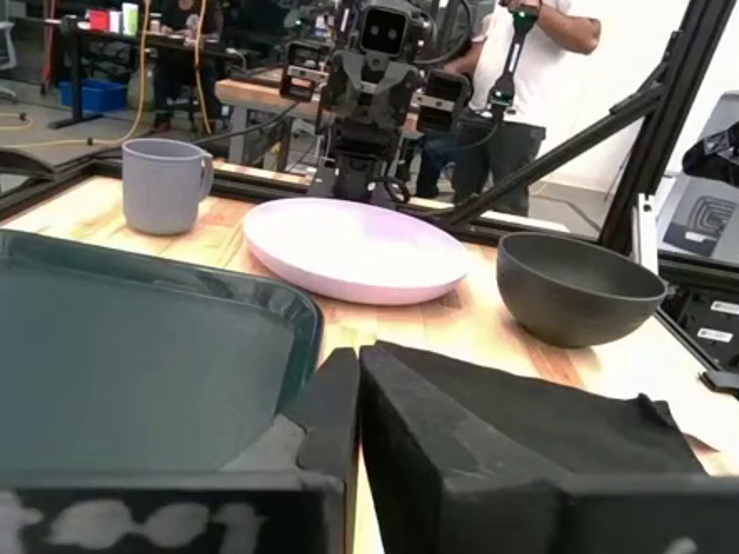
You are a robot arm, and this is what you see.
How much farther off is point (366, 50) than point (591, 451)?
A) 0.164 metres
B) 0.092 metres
A) 0.164 metres
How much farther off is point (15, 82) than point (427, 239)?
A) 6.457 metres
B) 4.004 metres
B) 4.004 metres
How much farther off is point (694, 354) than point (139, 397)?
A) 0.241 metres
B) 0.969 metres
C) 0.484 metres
A) 0.241 metres
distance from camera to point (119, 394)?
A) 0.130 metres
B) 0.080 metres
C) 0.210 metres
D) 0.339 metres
D) 0.339 metres
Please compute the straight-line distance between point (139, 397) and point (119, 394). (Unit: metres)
0.014 metres
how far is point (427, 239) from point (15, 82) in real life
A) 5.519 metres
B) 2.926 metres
A) 5.519 metres
